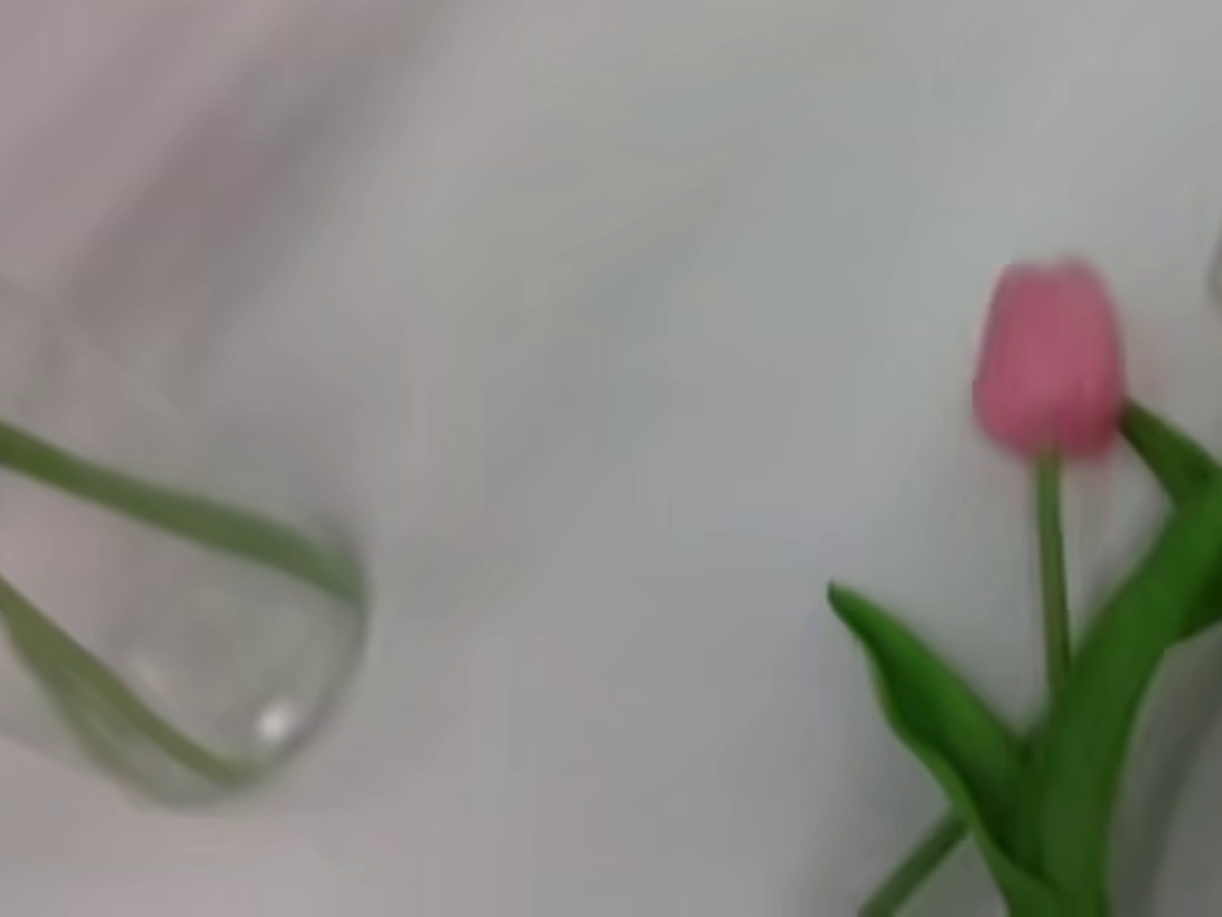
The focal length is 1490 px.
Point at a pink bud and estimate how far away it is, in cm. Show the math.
Pixel: (1047, 390)
Edges: (1047, 267), (1047, 450)
Size in pixels = 450 − 267 = 183 px
Real size ≈ 4.0 cm
Distance from the camera = focal length × real size / size in pixels = 1490 × 4.0 / 183 = 32.6 cm
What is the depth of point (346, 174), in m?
0.447
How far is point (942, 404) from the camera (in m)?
0.355
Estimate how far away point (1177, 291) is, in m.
0.350
